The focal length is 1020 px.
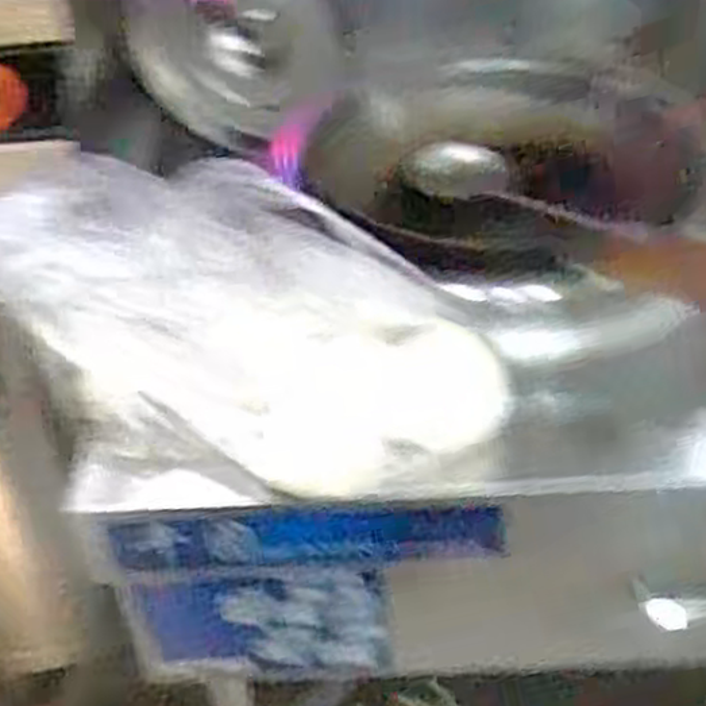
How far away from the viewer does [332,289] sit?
70.5cm

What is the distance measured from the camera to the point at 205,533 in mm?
720

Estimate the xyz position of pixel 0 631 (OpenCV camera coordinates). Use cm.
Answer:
(-45.3, 35.8, 131.5)

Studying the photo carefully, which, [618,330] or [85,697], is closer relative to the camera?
[618,330]

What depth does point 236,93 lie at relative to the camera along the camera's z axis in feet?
3.808

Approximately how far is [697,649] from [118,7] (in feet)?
2.864

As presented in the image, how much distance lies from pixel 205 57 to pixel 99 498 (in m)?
0.612

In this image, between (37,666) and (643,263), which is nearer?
(643,263)

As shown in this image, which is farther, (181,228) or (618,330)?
(618,330)

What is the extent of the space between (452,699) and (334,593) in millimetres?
464

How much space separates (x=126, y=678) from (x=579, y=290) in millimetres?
856

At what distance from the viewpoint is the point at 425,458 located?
70.0 cm

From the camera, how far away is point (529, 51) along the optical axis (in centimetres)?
109.5

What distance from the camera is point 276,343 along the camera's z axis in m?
0.692

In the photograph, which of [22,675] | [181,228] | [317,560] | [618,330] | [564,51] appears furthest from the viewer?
[22,675]

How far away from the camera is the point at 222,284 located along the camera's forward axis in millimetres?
675

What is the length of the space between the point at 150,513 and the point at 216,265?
18.1 centimetres

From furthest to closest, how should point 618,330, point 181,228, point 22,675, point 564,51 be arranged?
point 22,675, point 564,51, point 618,330, point 181,228

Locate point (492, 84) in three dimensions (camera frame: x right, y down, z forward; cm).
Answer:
(14.9, -28.6, 110.1)

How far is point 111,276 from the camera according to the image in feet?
2.154

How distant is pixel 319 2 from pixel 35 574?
30.46 inches

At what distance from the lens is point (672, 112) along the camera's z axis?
3.324ft

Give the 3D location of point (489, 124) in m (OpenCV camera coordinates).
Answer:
(0.145, -0.242, 1.094)
